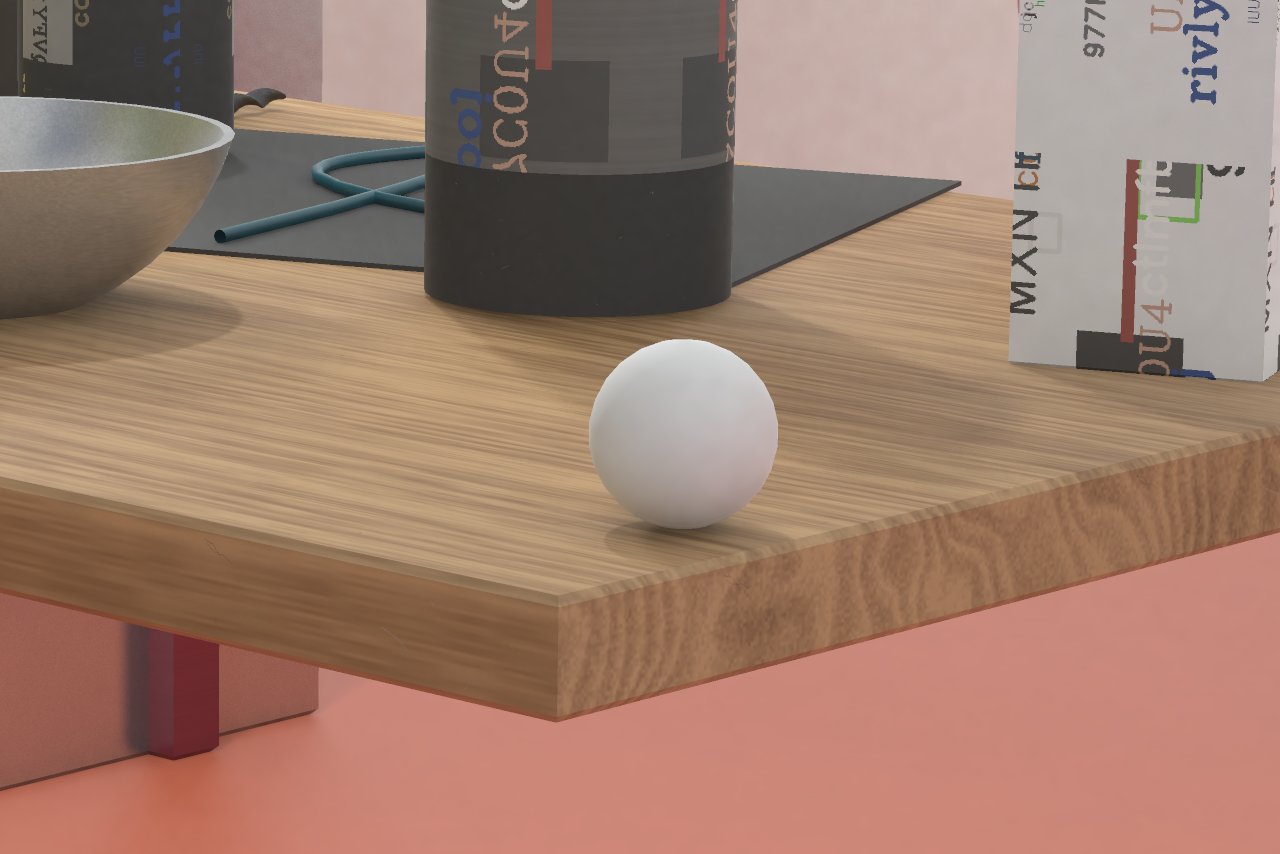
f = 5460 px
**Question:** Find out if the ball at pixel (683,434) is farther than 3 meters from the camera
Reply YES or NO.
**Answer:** NO.

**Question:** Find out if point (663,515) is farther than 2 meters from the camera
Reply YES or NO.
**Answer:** NO.

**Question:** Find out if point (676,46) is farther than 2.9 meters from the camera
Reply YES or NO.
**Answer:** NO.

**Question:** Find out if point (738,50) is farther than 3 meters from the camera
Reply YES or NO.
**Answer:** YES.

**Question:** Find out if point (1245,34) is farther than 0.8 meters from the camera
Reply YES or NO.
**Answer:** YES.

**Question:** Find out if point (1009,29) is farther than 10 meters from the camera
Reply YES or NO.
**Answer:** NO.

